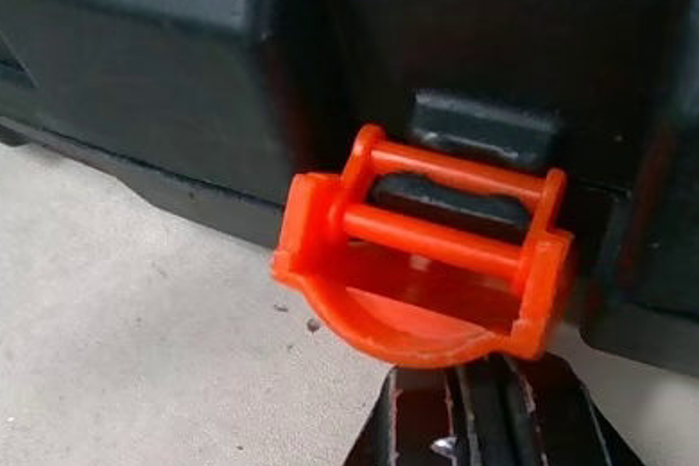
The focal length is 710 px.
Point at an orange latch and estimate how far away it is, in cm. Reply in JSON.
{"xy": [429, 242], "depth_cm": 6.4}
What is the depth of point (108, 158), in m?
0.089
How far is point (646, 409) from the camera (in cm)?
9.3
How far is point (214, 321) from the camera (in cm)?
11.2
